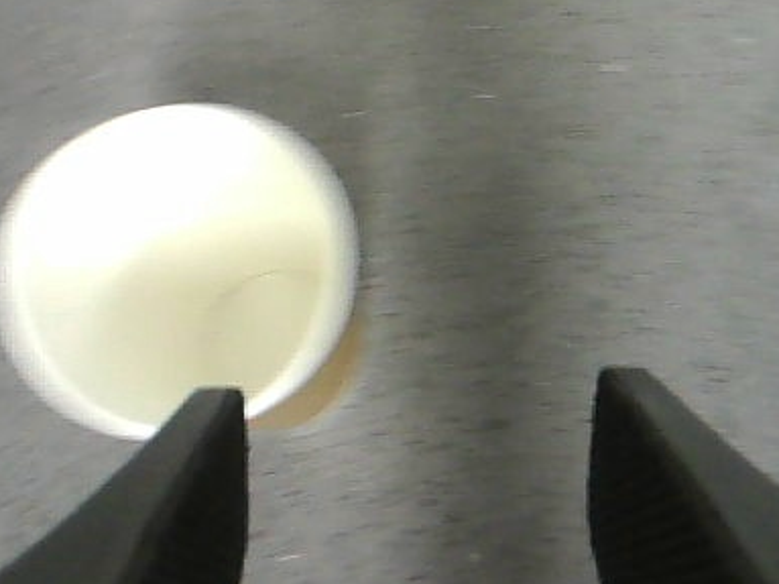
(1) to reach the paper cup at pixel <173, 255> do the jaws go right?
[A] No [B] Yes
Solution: A
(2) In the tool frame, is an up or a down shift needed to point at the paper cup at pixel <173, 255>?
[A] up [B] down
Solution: B
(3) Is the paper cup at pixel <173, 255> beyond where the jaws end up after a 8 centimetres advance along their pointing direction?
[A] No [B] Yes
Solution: B
